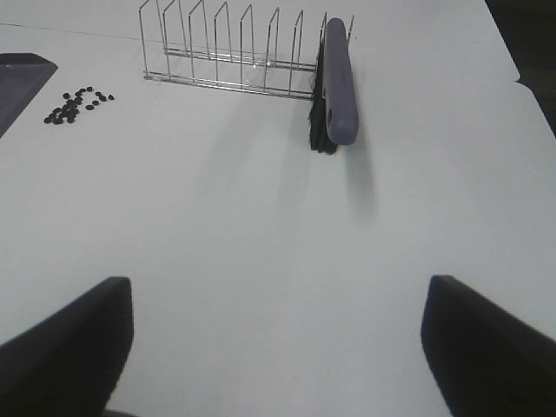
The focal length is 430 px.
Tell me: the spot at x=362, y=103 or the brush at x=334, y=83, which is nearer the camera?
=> It's the brush at x=334, y=83.
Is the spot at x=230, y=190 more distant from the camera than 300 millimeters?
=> Yes.
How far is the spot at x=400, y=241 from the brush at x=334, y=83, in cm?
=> Straight line: 17.8 centimeters.
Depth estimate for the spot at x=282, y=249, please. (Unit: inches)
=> The spot at x=282, y=249 sits about 17.5 inches away.
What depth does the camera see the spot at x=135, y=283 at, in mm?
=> 409 millimeters, roughly.
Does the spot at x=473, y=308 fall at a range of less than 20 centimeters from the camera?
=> Yes.
